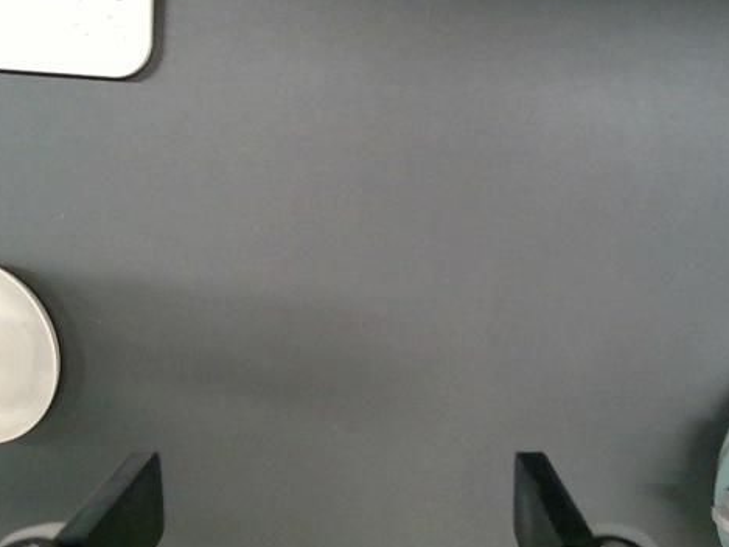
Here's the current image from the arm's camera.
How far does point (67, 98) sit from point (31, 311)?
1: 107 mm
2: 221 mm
2
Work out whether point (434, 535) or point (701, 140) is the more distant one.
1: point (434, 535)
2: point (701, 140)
1
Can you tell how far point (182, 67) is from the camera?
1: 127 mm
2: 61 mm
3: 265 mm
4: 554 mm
4
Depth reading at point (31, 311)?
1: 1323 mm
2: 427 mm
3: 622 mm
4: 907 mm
3
